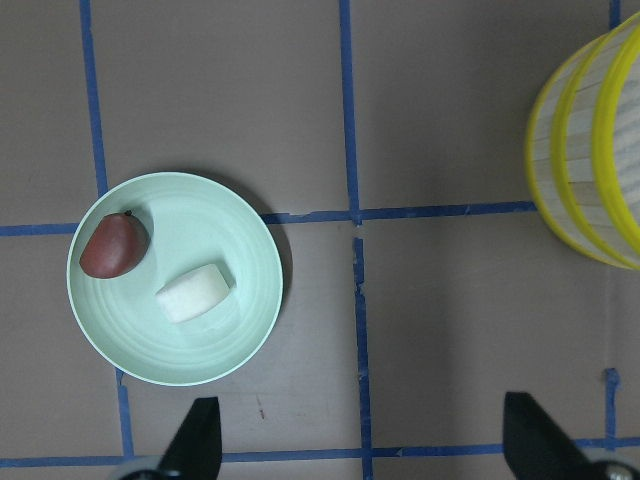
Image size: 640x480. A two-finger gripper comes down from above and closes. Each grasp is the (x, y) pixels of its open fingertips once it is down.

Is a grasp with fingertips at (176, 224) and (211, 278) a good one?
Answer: No

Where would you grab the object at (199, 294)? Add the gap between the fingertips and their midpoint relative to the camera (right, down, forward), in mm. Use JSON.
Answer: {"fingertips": [[181, 262], [214, 317]], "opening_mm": 60, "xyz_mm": [-117, 46, 436]}

